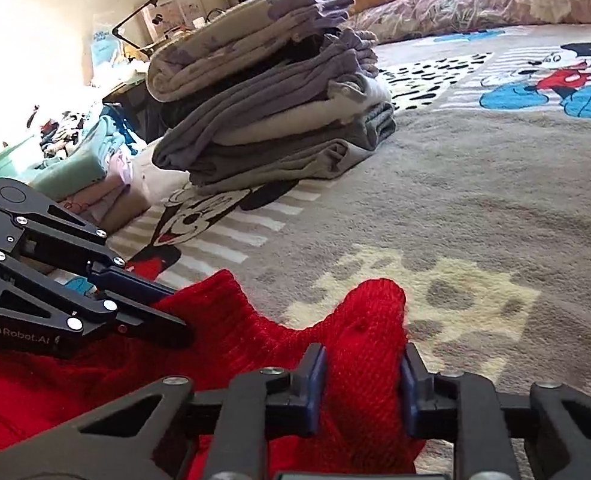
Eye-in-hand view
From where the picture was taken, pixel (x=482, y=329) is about 19.9 cm away.
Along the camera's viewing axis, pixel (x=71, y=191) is 53.8 cm out.
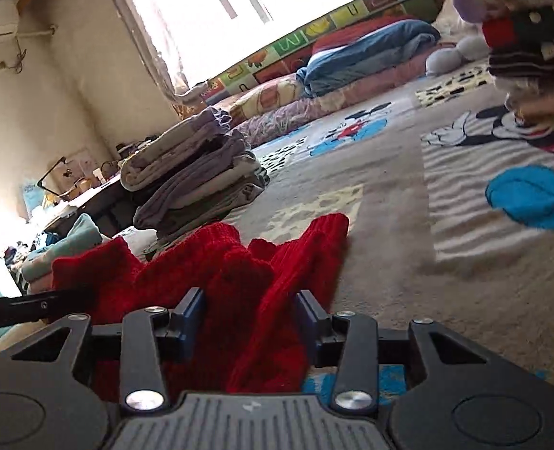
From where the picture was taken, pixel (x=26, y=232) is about 144.7 cm away.
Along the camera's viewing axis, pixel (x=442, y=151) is 39.6 cm out.
